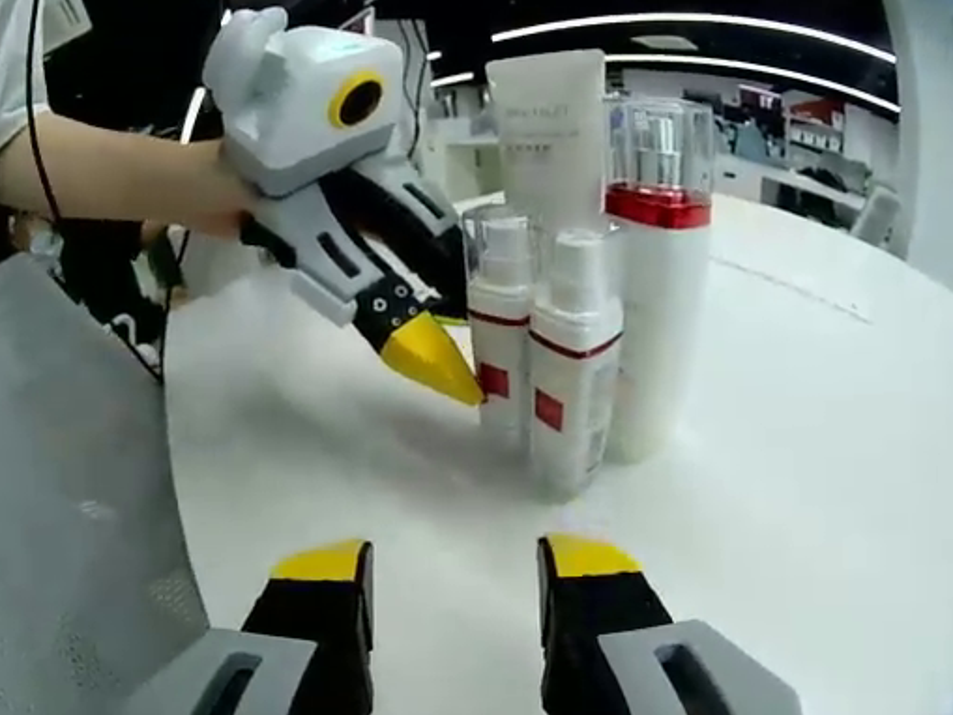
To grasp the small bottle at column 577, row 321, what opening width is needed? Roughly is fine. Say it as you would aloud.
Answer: three centimetres
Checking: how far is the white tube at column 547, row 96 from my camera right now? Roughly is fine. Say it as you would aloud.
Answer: fourteen centimetres
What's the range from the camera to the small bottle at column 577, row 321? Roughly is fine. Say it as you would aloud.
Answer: twelve centimetres
